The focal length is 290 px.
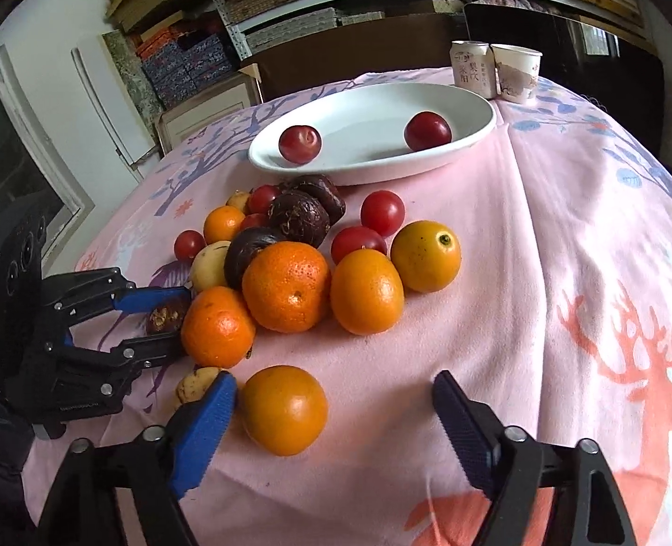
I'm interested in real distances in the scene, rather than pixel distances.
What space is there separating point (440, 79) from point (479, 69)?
0.149 meters

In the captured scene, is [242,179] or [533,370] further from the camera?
[242,179]

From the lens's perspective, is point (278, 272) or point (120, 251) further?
point (120, 251)

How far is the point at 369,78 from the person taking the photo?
0.502 m

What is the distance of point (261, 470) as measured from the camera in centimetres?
10.7

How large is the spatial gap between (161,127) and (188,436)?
5.437ft

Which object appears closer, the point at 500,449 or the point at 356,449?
the point at 500,449

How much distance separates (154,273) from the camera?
0.251 m

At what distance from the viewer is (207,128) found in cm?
61.0

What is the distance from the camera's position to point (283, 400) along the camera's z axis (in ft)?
0.332

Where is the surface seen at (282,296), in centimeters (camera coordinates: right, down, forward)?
(-2.5, 1.1, 13.3)

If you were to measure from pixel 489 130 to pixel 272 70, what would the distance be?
1187 mm

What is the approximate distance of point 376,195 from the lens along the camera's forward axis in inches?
7.02

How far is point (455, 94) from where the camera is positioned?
277mm

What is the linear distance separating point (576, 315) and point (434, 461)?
0.338 feet

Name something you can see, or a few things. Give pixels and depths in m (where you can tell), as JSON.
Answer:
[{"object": "drink can", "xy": [472, 68], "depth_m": 0.291}, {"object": "lone orange", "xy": [283, 408], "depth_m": 0.100}, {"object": "paper cup", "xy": [517, 73]}]

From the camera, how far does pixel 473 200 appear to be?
0.188m

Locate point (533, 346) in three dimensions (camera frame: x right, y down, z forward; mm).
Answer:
(93, 32, 109)
